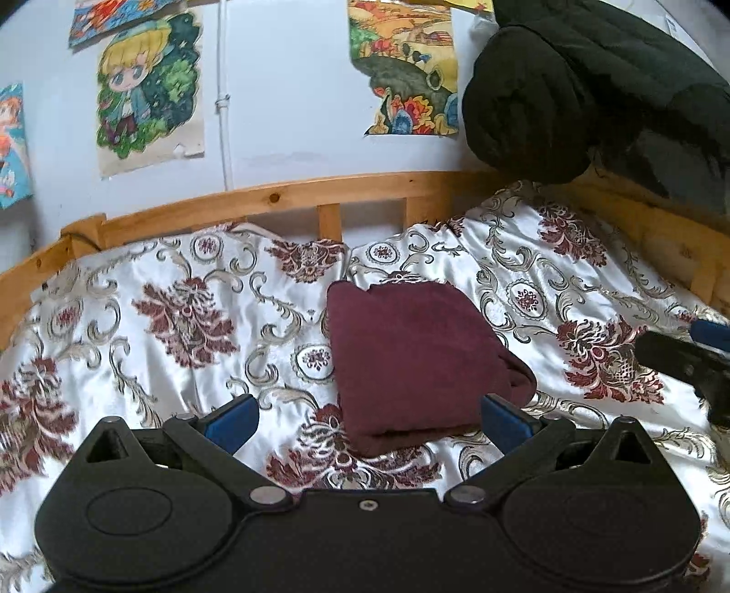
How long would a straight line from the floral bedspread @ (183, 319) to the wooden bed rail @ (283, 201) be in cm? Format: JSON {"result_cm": 32.1}
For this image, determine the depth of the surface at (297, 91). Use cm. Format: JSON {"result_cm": 59.9}
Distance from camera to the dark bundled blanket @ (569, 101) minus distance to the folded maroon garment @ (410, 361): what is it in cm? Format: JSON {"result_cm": 5.6}
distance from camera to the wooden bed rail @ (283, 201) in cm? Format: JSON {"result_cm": 63.4}
